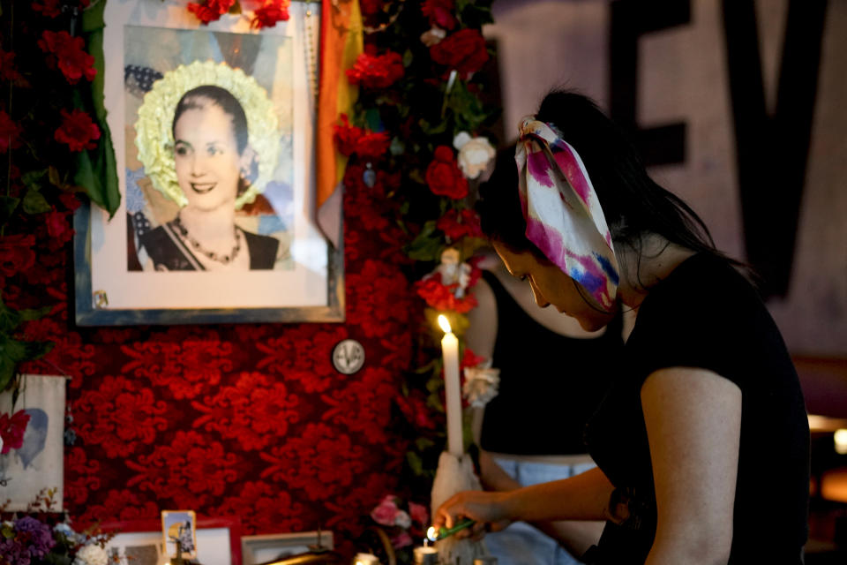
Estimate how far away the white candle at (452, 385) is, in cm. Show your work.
Opposite edges: (445, 315), (456, 457)
Physical size: about 30.1 cm
Size in the image = sqrt((456 - 445)^2 + (457 - 315)^2) = 142 px
Focal length: about 800 px
Depth = focal length * physical size / size in the image = 800 * 30.1 / 142 = 169.6 cm
